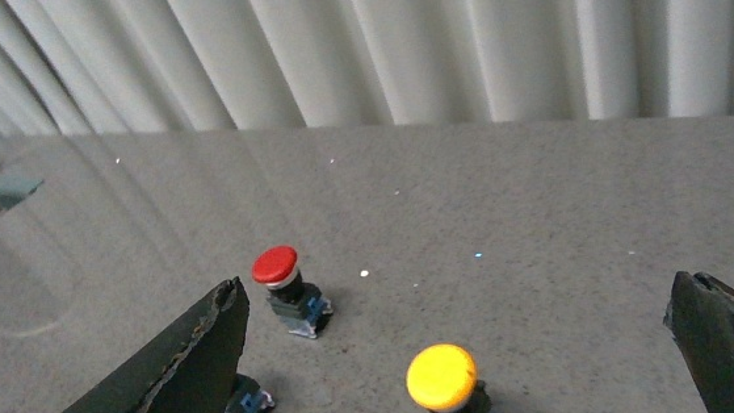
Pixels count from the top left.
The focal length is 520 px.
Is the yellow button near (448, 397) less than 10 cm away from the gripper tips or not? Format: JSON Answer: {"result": false}
